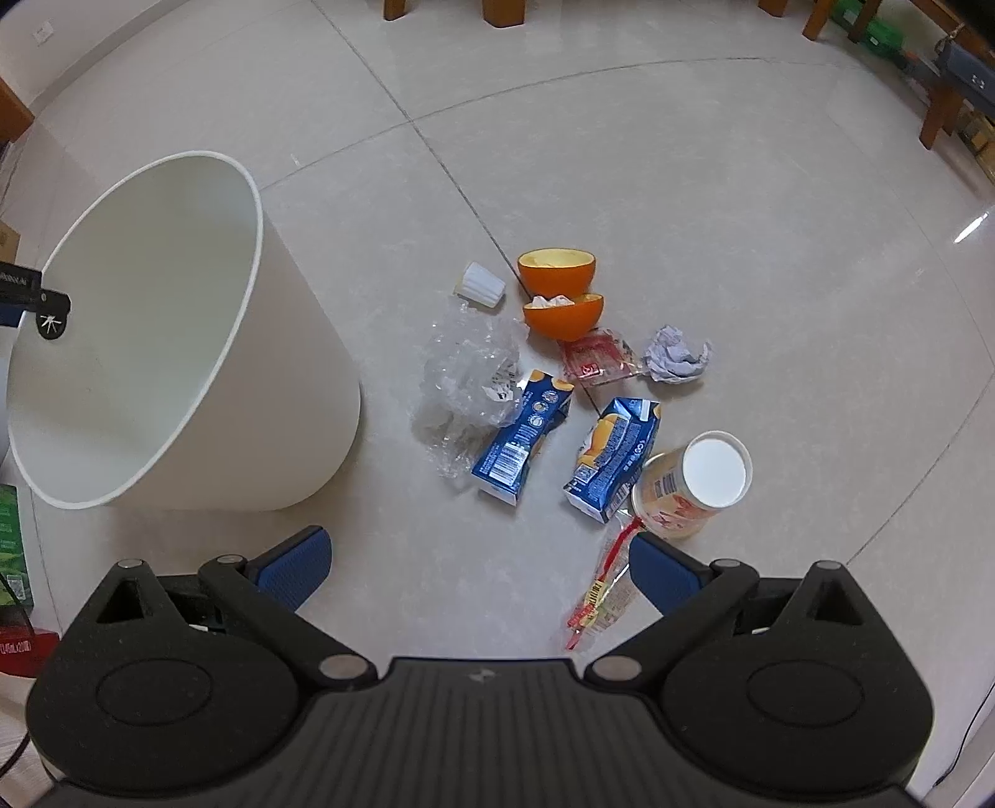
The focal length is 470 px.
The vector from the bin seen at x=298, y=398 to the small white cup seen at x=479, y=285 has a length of 23.9 centimetres.
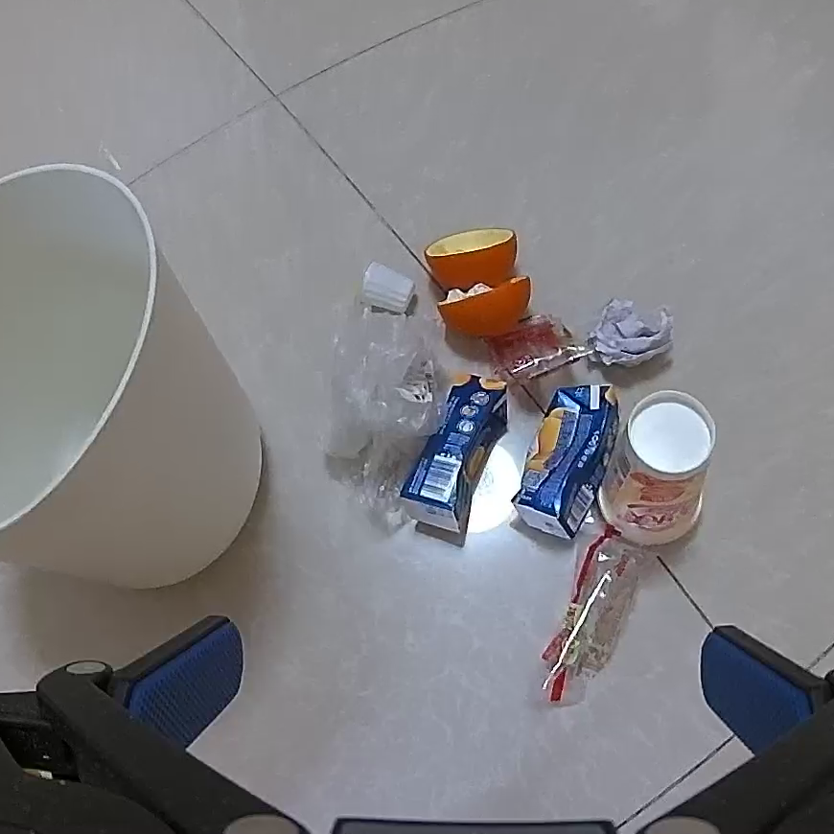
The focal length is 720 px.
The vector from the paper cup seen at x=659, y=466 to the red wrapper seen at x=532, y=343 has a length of 19.6 centimetres.
